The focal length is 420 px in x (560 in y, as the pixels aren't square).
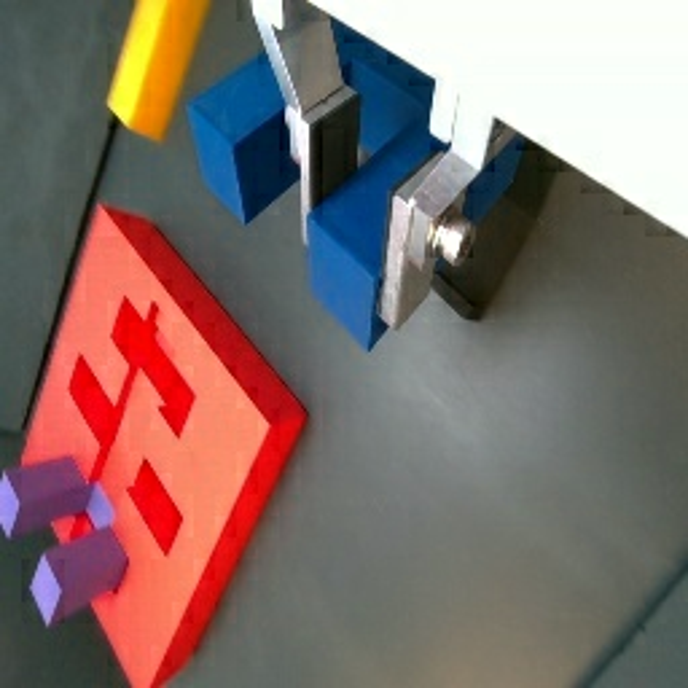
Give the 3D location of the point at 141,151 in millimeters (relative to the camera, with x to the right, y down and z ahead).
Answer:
(-199, -149, 426)

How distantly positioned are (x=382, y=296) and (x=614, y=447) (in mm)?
184

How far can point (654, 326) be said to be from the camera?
231mm

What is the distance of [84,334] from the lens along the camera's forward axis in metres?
0.382

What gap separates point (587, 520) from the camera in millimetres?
247

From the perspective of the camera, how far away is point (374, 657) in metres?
0.310

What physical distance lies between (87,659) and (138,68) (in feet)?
1.417

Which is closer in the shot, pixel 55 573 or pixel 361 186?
pixel 361 186

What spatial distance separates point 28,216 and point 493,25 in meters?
0.522

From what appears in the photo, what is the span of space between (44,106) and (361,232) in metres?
0.428

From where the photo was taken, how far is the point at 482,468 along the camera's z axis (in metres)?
0.274

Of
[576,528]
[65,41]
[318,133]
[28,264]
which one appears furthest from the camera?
[28,264]

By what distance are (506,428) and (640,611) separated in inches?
4.00

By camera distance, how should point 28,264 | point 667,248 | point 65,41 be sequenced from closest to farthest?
point 667,248 < point 65,41 < point 28,264

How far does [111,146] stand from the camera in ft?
1.469

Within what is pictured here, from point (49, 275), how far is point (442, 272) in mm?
438

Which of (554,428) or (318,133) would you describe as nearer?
(318,133)

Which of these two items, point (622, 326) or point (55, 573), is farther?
point (55, 573)

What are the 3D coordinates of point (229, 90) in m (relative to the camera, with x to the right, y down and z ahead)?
(-0.047, -0.085, 0.185)

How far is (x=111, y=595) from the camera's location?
1.211ft

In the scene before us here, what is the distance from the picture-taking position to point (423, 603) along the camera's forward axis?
0.962 ft

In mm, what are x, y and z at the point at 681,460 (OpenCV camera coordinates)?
(188, 46, 226)

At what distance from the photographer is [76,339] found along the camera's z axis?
1.271 feet
